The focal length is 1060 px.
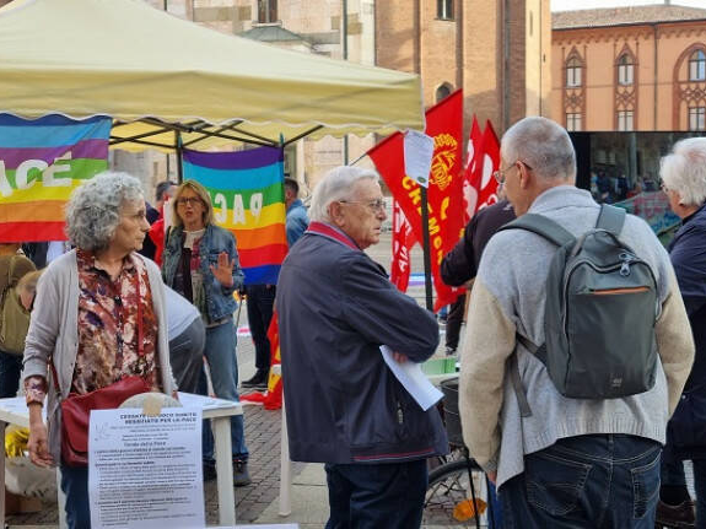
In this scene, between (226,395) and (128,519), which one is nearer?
(128,519)

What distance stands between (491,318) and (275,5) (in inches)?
1536

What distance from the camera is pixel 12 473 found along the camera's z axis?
228 inches

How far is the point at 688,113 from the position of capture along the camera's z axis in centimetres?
7934

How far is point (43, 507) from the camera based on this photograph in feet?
19.9

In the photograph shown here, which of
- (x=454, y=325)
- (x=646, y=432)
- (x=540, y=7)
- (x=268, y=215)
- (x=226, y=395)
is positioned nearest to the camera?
(x=646, y=432)

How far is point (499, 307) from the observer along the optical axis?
9.75 feet

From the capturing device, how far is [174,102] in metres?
5.59

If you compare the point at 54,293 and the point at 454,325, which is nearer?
the point at 54,293

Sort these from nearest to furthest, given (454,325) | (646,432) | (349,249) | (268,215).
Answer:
(646,432) → (349,249) → (268,215) → (454,325)

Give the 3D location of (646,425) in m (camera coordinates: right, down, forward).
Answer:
(0.82, 0.45, 2.99)

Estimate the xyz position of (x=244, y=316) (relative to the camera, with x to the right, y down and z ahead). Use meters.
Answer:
(-1.70, 0.81, 16.69)

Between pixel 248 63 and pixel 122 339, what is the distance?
247 cm

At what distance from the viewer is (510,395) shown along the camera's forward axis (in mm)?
3041

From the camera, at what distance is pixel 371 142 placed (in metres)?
40.2

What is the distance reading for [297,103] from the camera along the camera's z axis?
586 cm

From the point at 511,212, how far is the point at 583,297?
3.79 meters

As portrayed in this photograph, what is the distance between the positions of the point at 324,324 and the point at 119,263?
3.02ft

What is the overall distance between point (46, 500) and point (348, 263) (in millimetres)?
3153

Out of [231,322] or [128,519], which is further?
[231,322]

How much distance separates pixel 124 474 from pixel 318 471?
10.4 ft

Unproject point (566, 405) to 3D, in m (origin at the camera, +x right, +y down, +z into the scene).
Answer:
(0.59, 0.39, 2.93)

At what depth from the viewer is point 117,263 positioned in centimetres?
410
